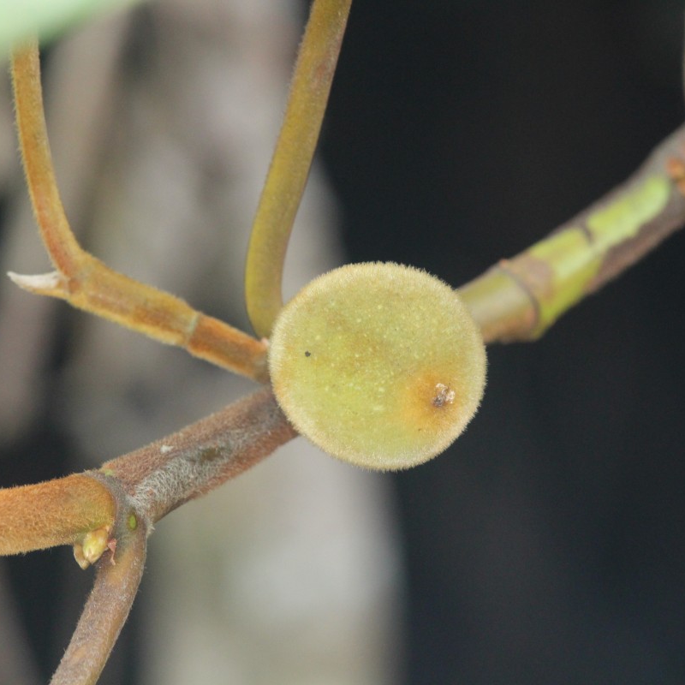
Would the round green fig fruit make it through a 0.023 m-wide passage?
yep
Checking: how far is the round green fig fruit near (378, 364) from the green stem segment near (590, 247)?
0.029 m
